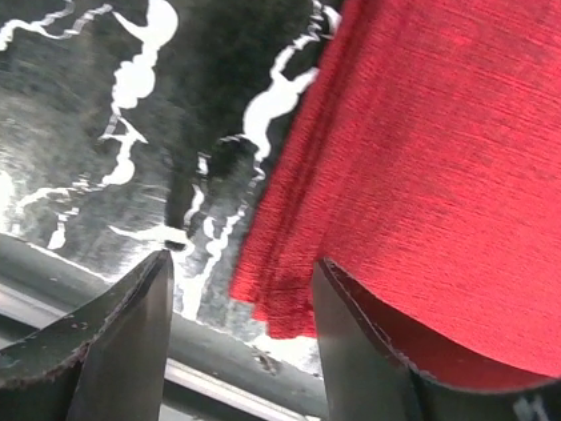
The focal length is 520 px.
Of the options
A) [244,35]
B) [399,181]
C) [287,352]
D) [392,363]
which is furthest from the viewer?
[287,352]

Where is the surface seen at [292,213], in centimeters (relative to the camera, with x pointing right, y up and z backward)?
(0.3, -0.1, -14.6)

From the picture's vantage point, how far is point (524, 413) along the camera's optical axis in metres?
0.044

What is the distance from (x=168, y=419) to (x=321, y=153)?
12.4cm

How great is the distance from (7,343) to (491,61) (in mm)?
171

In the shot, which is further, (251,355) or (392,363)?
(251,355)

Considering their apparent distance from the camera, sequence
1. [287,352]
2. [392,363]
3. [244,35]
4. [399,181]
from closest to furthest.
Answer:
[392,363] → [244,35] → [399,181] → [287,352]

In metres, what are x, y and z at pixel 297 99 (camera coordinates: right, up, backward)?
(0.004, 0.028, -0.129)

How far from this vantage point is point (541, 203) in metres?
0.146

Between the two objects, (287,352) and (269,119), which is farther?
(287,352)

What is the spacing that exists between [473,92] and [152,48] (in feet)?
0.255

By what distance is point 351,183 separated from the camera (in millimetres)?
141

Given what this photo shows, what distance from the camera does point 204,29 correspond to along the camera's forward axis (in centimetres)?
12.0

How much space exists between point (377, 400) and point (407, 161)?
0.074 metres

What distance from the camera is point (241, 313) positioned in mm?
169

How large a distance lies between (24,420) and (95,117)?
0.093 meters

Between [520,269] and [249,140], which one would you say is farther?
[520,269]

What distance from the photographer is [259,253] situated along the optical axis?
0.153 metres

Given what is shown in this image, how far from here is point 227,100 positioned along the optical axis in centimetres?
12.9

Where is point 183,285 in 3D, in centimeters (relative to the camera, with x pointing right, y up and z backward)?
(-3.1, -2.4, -16.2)

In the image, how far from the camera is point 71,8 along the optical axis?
0.381 feet

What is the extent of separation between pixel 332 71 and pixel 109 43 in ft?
0.175

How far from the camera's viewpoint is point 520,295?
0.532 ft
